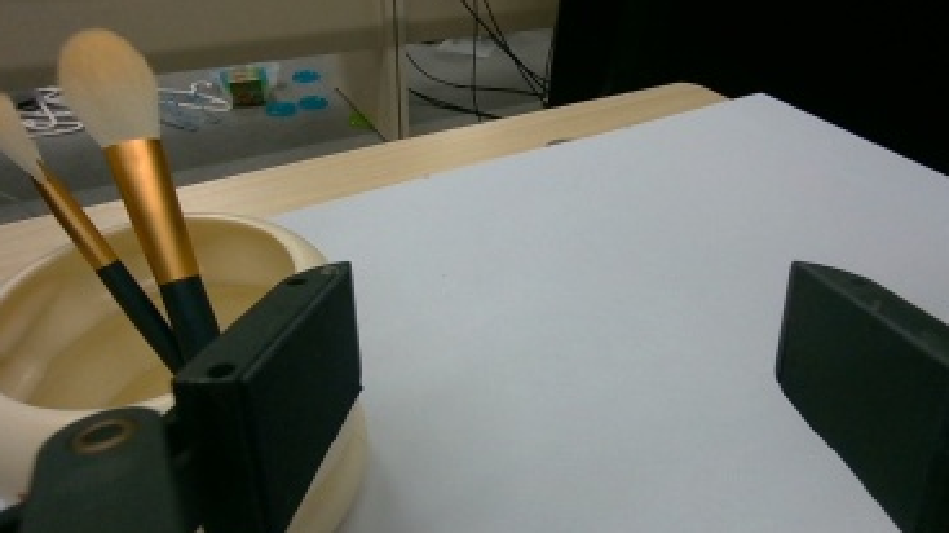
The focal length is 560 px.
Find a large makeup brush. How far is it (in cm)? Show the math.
Location: (104, 71)
Edges: (83, 32), (216, 319)
Apparent size = sqrt((216 - 83)**2 + (319 - 32)**2) = 316 px
Actual size ~ 9.5 cm
Depth = focal length * actual size / apparent size = 560 * 9.5 / 316 = 16.8 cm
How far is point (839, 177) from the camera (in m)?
0.47
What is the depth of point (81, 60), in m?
0.17
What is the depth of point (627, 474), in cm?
23.8
